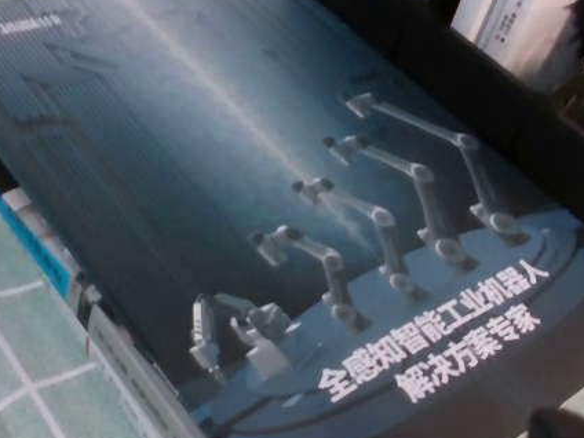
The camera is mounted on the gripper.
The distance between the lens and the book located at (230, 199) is 13 inches.
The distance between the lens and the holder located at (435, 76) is 16 inches.
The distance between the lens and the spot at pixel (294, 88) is 16 inches.
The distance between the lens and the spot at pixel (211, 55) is 16 inches.
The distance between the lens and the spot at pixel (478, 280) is 13 inches.
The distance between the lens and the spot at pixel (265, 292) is 12 inches.
